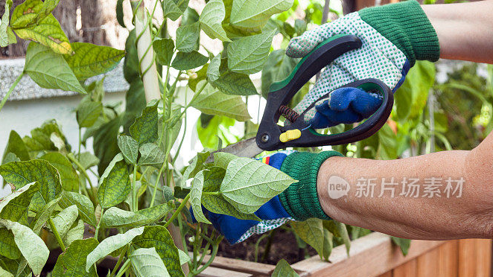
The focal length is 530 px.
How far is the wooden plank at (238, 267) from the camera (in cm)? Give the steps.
Edge pixels: (213, 261), (272, 271)
True span ~ 7.9 cm
Span in pixels = sqrt((272 - 213)**2 + (271 - 261)**2) = 60 px
Depth = focal length * true span / span in pixels = 530 * 7.9 / 60 = 69.8 cm
